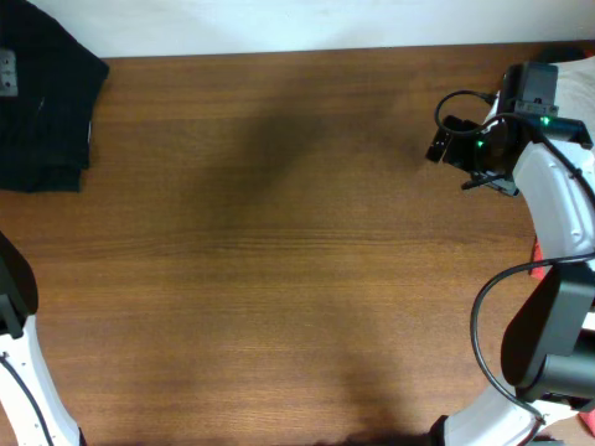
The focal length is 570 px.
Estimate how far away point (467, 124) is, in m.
0.790
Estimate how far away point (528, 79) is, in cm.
66.6
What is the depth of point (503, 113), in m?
0.702
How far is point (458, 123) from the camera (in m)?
0.811
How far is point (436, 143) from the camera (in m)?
0.812
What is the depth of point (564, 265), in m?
0.469
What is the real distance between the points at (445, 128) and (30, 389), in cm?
64.4
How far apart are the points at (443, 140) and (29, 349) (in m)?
0.614
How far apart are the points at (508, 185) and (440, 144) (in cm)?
10.9
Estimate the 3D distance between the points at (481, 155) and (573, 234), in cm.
26.5
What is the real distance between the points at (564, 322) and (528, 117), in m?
0.257
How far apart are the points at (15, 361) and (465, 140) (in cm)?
64.2
